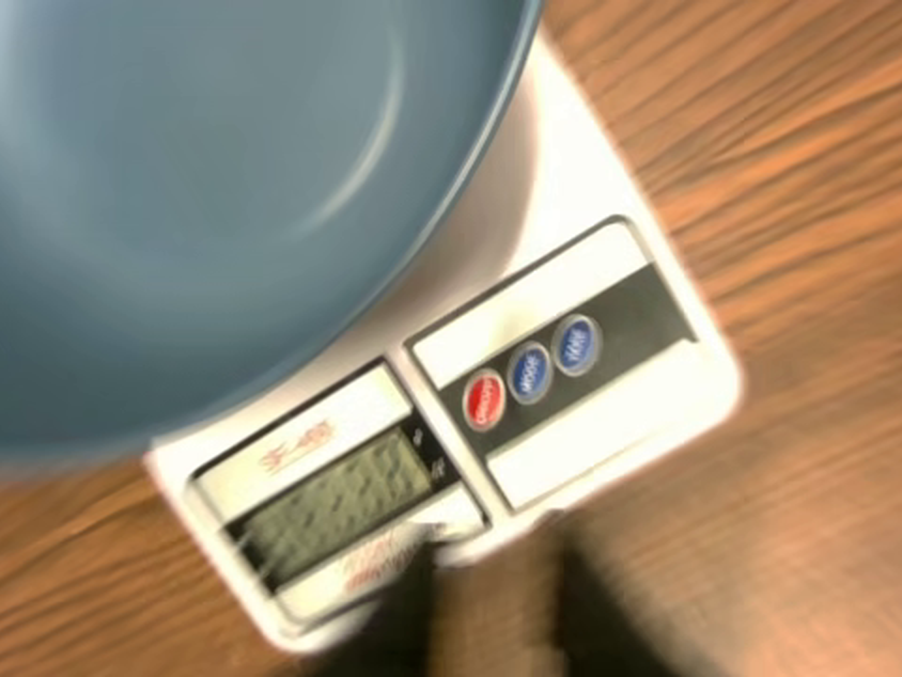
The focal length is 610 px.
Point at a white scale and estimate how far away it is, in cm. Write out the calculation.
Location: (542, 358)
Edge pixels: (172, 505), (653, 215)
Apparent span = √((653 - 172)² + (505 - 215)²) = 562 px
True span ≈ 15.4 cm
Depth = focal length × true span / apparent span = 610 × 15.4 / 562 = 16.7 cm
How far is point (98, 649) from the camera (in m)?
0.195
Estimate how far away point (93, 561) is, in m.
0.194
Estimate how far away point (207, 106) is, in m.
0.146
